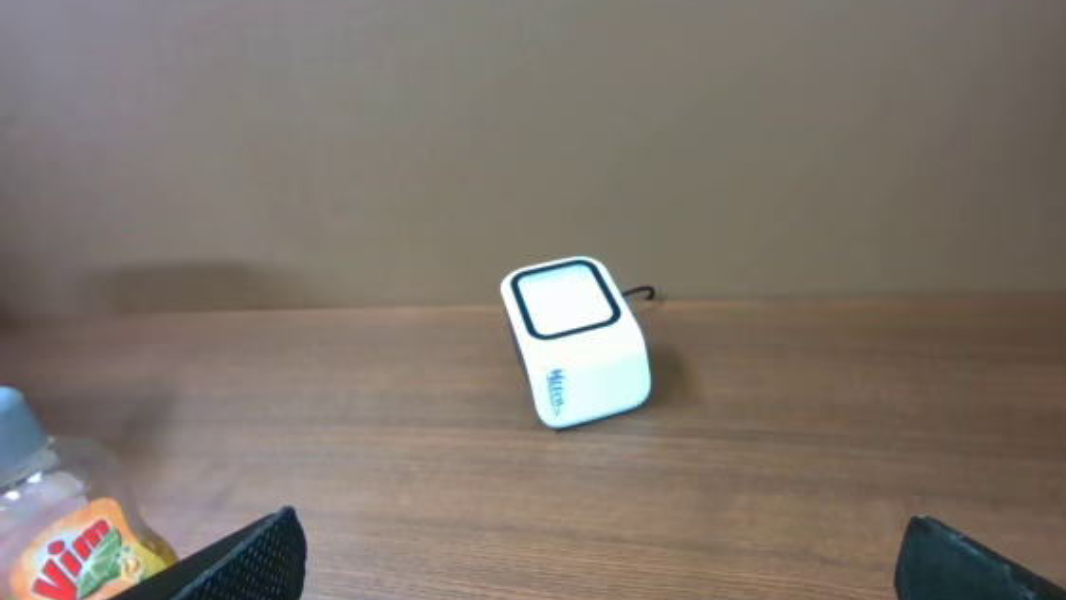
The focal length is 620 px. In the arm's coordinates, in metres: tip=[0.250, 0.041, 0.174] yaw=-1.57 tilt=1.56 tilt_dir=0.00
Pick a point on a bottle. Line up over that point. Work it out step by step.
Bottle: pixel (48, 549)
Where the gripper would land: below the picture
Error right in the picture ≈ -0.233 m
Error up in the picture ≈ 0.110 m
Picture right, in the arm's axes = (cos(yaw), sin(yaw)) = (cos(-1.57), sin(-1.57)) = (0.001, -1.000)
Picture up, in the arm's axes = (-sin(yaw), cos(yaw)) = (1.000, 0.001)
Move = error right * picture right + error up * picture up = -0.233 * (0.001, -1.000) + 0.110 * (1.000, 0.001) = (0.110, 0.233) m
New position = tip + move = (0.250, 0.041) + (0.110, 0.233) = (0.360, 0.274) m
Distance to move = sqrt(0.110^2 + 0.233^2) = 0.258 m
Lined up before moving (within 0.02 m)? 0.258 >= 0.02, so no
